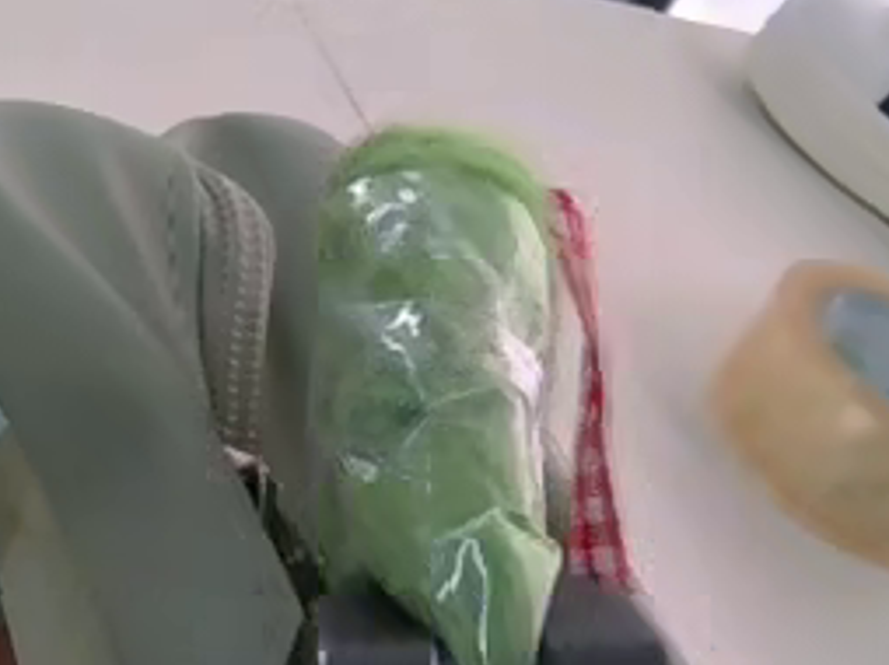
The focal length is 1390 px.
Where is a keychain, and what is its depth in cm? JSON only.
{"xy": [432, 453], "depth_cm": 8.4}
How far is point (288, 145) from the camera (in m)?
0.160
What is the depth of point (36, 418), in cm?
12.1
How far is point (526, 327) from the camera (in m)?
0.096
